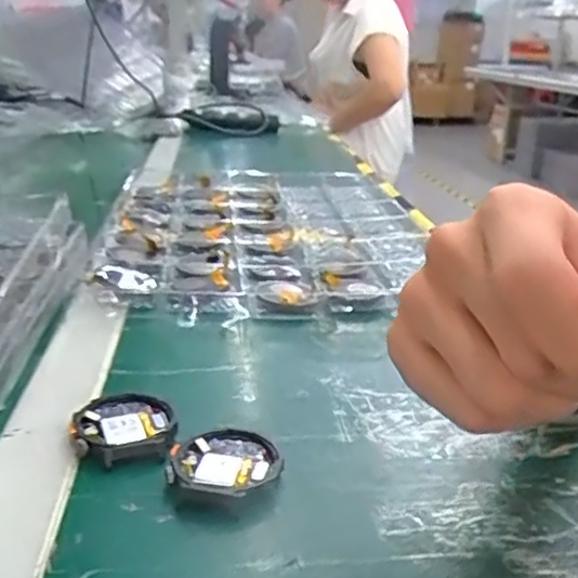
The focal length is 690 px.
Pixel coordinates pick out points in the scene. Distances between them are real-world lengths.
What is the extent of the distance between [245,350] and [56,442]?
14.3 centimetres

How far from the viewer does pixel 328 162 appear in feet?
5.024

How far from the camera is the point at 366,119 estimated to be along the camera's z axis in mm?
1949

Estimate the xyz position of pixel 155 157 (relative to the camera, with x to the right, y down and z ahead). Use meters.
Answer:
(-0.227, -0.223, 1.166)

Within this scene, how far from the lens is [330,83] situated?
1922 millimetres

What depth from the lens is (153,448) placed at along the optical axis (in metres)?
0.318

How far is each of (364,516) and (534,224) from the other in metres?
0.150

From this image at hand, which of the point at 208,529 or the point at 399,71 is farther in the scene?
the point at 399,71

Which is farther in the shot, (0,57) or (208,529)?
(0,57)

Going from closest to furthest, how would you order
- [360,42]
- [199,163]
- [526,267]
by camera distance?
[526,267]
[199,163]
[360,42]

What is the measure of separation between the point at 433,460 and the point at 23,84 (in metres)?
1.633

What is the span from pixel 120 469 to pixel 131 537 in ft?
0.140

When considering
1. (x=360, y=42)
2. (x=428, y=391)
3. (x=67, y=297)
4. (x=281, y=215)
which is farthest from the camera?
(x=360, y=42)

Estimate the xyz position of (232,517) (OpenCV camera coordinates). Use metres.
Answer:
(-0.023, 0.094, 0.284)

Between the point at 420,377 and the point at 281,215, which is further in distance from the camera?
the point at 281,215

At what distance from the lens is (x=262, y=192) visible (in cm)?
81.1

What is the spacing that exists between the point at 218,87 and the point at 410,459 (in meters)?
1.909

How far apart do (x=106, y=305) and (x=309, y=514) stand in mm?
241

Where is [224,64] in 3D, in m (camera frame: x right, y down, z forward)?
(-0.188, -0.658, 2.005)

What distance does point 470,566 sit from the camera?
0.263 metres

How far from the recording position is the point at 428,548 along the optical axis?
271 millimetres

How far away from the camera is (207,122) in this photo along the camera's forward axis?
1.352m

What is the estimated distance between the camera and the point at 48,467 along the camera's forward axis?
314mm
